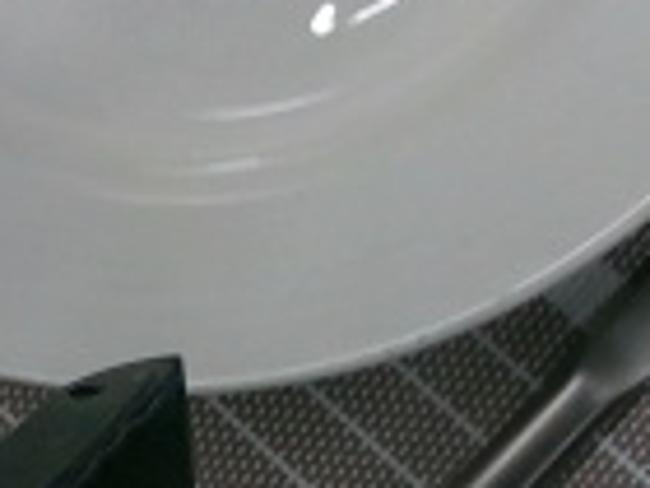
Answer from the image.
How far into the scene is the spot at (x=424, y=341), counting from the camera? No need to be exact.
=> About 14 cm.
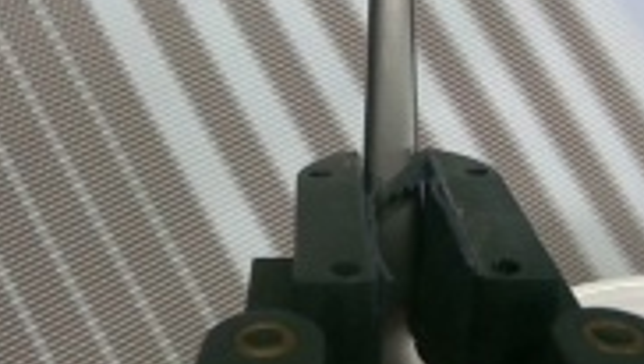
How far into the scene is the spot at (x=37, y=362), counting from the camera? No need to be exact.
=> About 19 cm.
